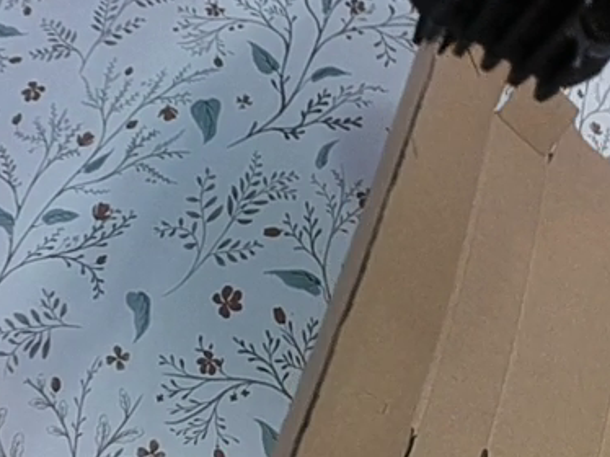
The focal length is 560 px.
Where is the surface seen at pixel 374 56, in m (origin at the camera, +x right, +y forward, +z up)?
(0.049, 0.381, 0.123)

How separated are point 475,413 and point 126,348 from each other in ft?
0.615

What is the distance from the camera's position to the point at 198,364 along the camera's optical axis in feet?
0.942

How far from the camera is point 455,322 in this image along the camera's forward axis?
267 mm

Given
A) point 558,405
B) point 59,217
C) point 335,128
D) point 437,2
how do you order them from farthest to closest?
point 335,128, point 59,217, point 558,405, point 437,2

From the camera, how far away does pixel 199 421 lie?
0.276 meters

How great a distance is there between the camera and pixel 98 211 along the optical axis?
0.315 metres

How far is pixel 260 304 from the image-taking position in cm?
30.4

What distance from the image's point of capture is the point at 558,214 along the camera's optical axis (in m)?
0.324

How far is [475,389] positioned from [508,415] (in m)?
0.028

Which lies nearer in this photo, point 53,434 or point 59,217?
point 53,434

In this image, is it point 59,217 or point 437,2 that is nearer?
point 437,2

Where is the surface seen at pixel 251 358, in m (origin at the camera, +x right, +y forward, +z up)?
(-0.028, 0.292, -0.070)

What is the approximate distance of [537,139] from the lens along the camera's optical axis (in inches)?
12.72

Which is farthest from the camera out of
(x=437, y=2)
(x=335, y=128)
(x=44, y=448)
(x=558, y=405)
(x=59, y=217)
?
(x=335, y=128)

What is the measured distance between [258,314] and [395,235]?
0.123 m

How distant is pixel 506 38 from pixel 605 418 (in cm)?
30.4

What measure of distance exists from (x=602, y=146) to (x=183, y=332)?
0.325 meters

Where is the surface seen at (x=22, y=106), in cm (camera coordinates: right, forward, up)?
(-19.1, 33.7, 8.3)

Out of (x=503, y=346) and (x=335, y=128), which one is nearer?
(x=503, y=346)

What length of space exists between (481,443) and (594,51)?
23.9cm

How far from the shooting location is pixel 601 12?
0.068 m

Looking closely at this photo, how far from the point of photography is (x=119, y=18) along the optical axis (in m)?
0.373
